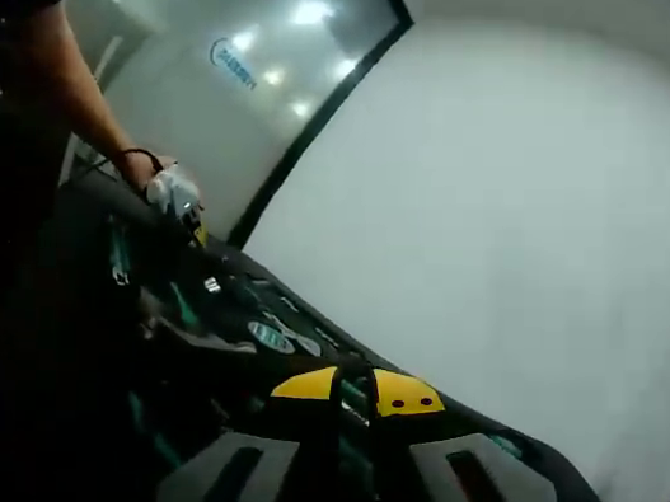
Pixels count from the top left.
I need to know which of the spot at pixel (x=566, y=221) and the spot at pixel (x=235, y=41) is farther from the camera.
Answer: the spot at pixel (x=235, y=41)
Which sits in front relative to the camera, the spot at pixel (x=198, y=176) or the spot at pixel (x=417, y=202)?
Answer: the spot at pixel (x=417, y=202)
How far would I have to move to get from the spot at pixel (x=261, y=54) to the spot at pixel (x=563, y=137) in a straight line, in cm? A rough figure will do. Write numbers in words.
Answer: one hundred five centimetres
